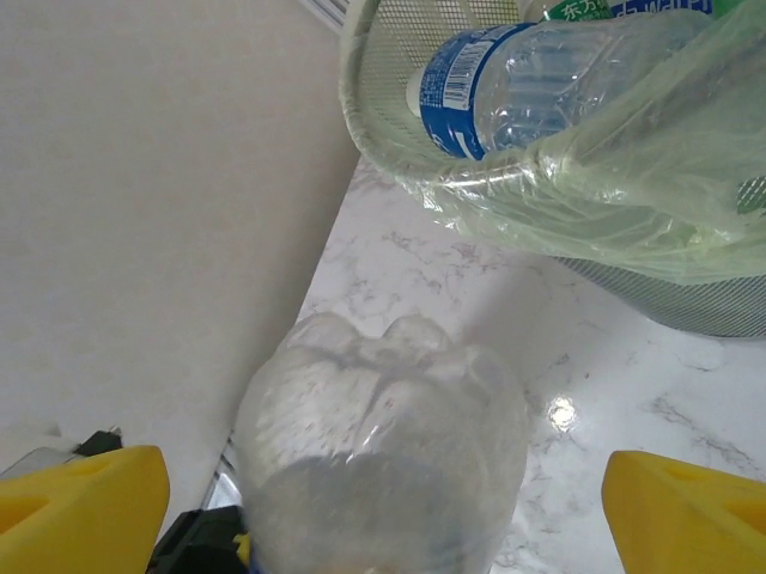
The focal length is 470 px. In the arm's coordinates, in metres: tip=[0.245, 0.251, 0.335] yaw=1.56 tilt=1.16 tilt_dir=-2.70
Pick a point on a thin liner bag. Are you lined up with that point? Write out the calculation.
Thin liner bag: at (622, 179)
Where the gripper would land if lowered vertically: (760, 544)
Offset right in the image ≈ 0.049 m (as if seen from straight overhead; perspective puts the point's pixel left of the landing spot)
Offset up in the image ≈ 0.073 m
Image right, in the arm's axes = (cos(yaw), sin(yaw)) = (cos(1.56), sin(1.56)) = (0.011, 1.000)
Image up, in the arm's axes = (-sin(yaw), cos(yaw)) = (-1.000, 0.011)
Move = offset right × image right + offset up × image up = 0.049 × (0.011, 1.000) + 0.073 × (-1.000, 0.011) = (-0.072, 0.050) m
Target = tip + move = (0.245, 0.251) + (-0.072, 0.050) = (0.173, 0.301) m
Length of the move = √((-0.072)² + 0.050²) = 0.088 m
Lined up (within 0.02 m)? 0.088 ≥ 0.02, so no
